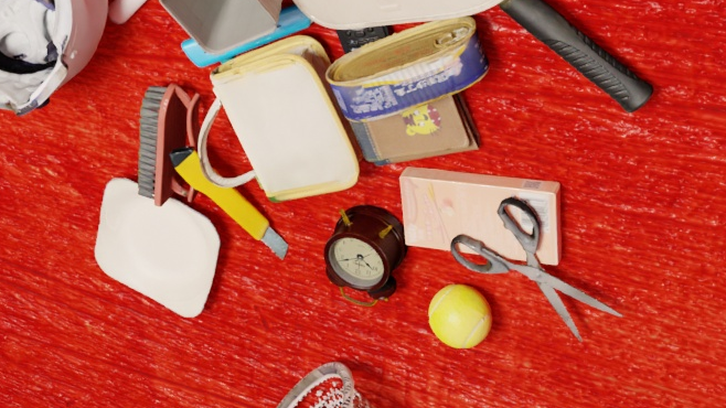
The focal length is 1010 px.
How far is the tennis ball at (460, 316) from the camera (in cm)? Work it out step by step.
Edges: (459, 284), (459, 348)
Physical size parallel to the image plane ≈ 6.8 cm
Apparent size = 348 − 284 = 64 px
Depth = focal length × physical size ÷ apparent size = 1010 × 6.8 ÷ 64 = 107.3 cm
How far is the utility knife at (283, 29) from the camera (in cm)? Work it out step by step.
Edges: (186, 56), (308, 17)
Physical size parallel to the image plane ≈ 13.2 cm
Apparent size = √((308 − 186)² + (56 − 17)²) = 128 px
Depth = focal length × physical size ÷ apparent size = 1010 × 13.2 ÷ 128 = 104.2 cm
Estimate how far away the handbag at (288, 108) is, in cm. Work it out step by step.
Edges: (284, 39), (284, 201)
Physical size parallel to the image plane ≈ 17.1 cm
Apparent size = 201 − 39 = 162 px
Depth = focal length × physical size ÷ apparent size = 1010 × 17.1 ÷ 162 = 106.6 cm
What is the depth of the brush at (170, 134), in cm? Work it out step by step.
Edges: (170, 84), (162, 204)
Physical size parallel to the image plane ≈ 13.6 cm
Apparent size = √((170 − 162)² + (204 − 84)²) = 120 px
Depth = focal length × physical size ÷ apparent size = 1010 × 13.6 ÷ 120 = 114.5 cm
